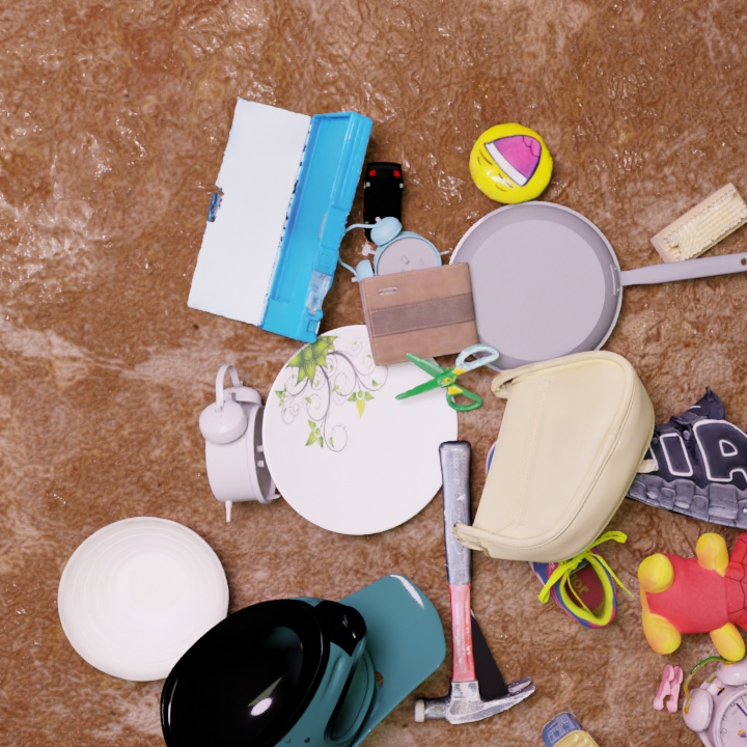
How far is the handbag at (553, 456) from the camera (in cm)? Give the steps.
Endpoints: (556, 358), (556, 562)
Actual size ≈ 21.7 cm
Size in pixels = 562 - 358 = 204 px
Focal length ≈ 950 px
Depth = focal length * actual size / size in pixels = 950 * 21.7 / 204 = 101.1 cm
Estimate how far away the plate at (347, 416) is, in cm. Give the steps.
Endpoints: (359, 324), (359, 535)
Actual size ≈ 23.4 cm
Size in pixels = 535 - 324 = 211 px
Depth = focal length * actual size / size in pixels = 950 * 23.4 / 211 = 105.4 cm
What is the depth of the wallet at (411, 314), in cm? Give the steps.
Endpoints: (366, 324), (474, 307)
Actual size ≈ 11.9 cm
Size in pixels = sqrt((474 - 366)^2 + (324 - 307)^2) = 109 px
Depth = focal length * actual size / size in pixels = 950 * 11.9 / 109 = 103.7 cm
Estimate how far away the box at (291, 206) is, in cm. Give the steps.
Endpoints: (344, 111), (285, 337)
Actual size ≈ 25.5 cm
Size in pixels = sqrt((344 - 285)^2 + (337 - 111)^2) = 234 px
Depth = focal length * actual size / size in pixels = 950 * 25.5 / 234 = 103.5 cm
